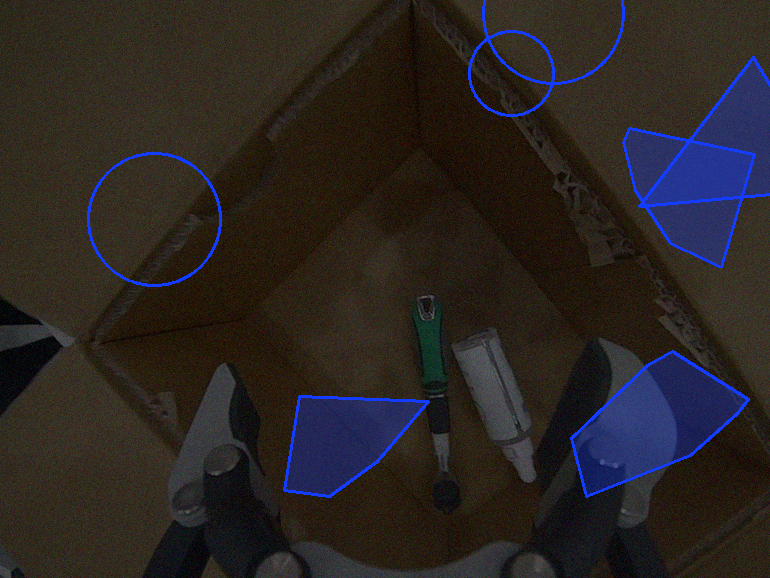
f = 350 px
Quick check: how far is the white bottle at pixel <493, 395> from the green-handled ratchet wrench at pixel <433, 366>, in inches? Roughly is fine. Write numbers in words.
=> two inches
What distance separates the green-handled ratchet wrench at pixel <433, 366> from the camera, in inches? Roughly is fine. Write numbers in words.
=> eleven inches
